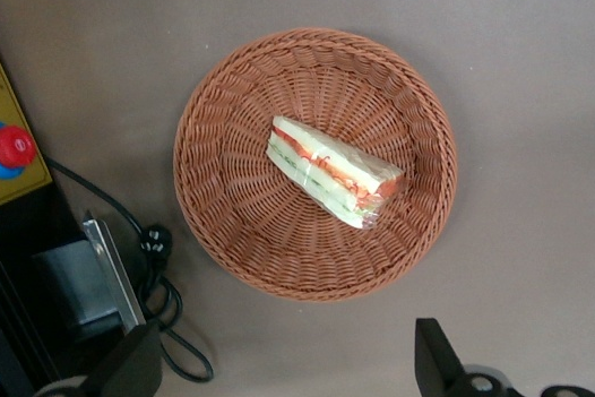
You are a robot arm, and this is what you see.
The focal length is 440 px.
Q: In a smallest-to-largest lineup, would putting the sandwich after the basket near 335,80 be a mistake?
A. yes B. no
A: A
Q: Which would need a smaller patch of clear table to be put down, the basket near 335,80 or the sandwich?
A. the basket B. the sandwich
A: B
